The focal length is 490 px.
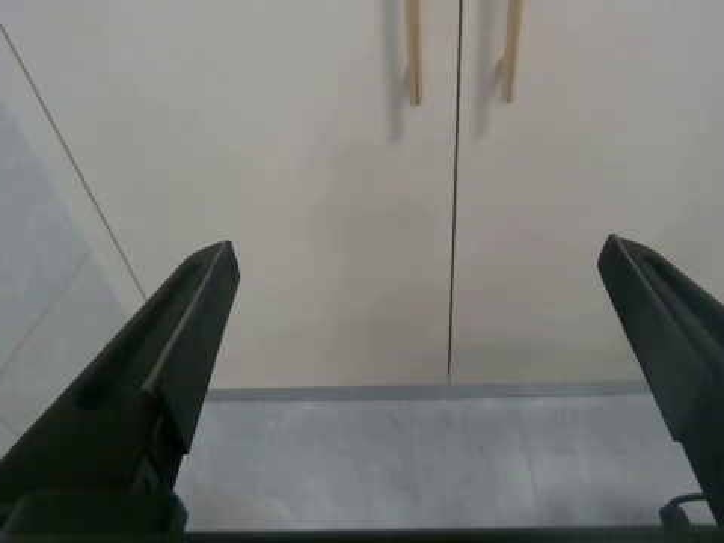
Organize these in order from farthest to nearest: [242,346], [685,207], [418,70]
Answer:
[242,346] > [685,207] > [418,70]

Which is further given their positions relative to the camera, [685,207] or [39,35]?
[685,207]

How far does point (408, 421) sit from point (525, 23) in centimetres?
61.0

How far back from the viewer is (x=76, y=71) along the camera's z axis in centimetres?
43.4

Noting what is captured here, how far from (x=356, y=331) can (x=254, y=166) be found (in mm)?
262

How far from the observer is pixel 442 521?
2.236ft

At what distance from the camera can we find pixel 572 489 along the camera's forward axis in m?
0.69

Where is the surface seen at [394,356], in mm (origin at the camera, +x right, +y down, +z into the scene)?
(46, 120, 687)

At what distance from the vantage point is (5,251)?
463mm

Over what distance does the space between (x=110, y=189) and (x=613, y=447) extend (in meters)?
0.78

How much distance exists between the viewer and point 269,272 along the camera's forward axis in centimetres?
58.4

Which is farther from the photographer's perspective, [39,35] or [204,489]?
[204,489]

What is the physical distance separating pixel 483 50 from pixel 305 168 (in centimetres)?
19.9

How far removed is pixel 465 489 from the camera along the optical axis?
70.8 centimetres

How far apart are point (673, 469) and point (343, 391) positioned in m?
0.52

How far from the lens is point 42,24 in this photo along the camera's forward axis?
0.41m

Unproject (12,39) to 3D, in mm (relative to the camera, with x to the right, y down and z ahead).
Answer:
(-291, -194, 419)

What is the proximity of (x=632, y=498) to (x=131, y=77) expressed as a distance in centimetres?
80.8

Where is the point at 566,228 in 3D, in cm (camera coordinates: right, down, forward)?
(22.9, -4.8, 53.7)

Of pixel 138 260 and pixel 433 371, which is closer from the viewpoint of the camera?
pixel 138 260

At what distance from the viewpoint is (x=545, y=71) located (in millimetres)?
428

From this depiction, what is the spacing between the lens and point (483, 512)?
68.1cm

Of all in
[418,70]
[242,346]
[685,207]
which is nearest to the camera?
[418,70]
